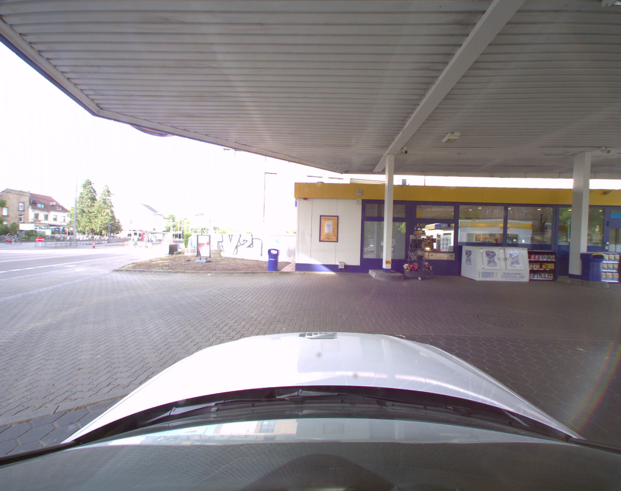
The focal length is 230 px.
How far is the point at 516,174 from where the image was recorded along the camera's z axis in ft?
34.7

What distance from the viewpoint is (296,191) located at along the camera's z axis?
9.27m

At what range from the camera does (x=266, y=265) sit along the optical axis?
11.9 meters

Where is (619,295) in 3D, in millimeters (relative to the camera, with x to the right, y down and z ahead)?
(8629, 1429, 6589)

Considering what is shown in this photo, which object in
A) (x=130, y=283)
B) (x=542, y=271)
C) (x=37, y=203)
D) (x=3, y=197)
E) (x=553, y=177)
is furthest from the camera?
(x=37, y=203)

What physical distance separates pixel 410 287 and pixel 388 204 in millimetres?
3044

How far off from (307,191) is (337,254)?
278 cm

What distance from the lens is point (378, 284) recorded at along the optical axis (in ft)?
23.8

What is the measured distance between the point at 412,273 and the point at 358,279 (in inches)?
74.1

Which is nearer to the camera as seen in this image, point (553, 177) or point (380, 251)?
point (380, 251)

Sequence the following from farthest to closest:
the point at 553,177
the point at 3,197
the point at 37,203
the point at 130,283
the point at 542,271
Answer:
the point at 37,203
the point at 3,197
the point at 553,177
the point at 542,271
the point at 130,283

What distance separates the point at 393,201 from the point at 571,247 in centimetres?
649

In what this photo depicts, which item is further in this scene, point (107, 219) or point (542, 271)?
point (107, 219)

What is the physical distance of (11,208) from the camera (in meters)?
58.1

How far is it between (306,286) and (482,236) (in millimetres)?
12106

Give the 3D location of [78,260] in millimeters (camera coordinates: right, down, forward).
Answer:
(-16885, 1131, 16591)

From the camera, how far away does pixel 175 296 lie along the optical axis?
616 centimetres

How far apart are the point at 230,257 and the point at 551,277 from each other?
1779cm

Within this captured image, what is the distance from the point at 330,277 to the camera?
8.48m

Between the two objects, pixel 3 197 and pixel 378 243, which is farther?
pixel 3 197

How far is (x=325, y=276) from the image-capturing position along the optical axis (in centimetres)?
861

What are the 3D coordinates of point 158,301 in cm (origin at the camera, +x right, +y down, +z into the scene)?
(-386, 141, 574)

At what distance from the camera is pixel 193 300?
5.78m
